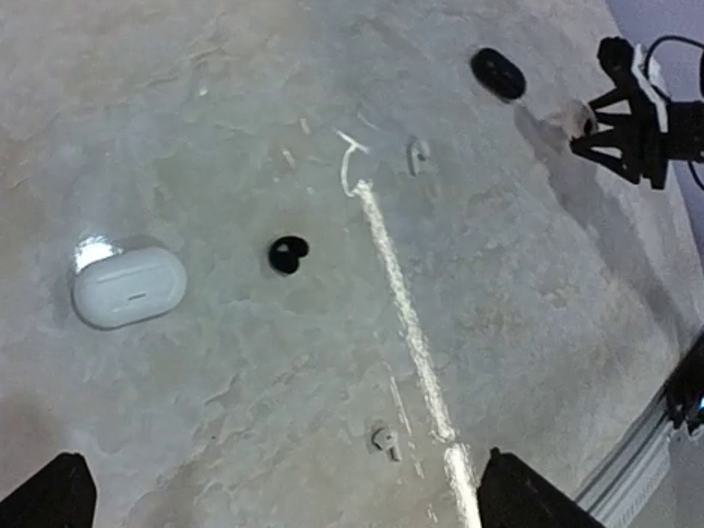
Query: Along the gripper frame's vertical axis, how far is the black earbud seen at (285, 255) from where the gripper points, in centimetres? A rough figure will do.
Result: You'd move 7 centimetres down.
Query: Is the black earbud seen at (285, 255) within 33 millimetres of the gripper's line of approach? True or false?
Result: False
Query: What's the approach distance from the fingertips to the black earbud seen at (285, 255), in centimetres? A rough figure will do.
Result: Looks like 24 centimetres.
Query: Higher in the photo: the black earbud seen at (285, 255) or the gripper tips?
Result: The black earbud seen at (285, 255) is higher in the photo.
